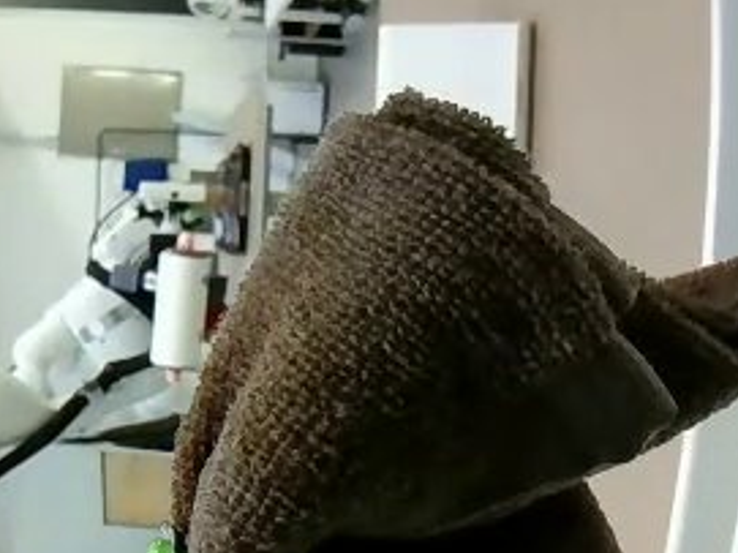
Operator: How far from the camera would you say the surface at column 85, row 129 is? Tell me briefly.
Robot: The depth is 5175 mm.
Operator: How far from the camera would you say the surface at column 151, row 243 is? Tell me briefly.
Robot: The depth is 1118 mm.
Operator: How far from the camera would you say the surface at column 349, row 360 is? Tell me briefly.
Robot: The depth is 115 mm.
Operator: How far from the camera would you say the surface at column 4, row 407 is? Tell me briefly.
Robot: The depth is 1044 mm.
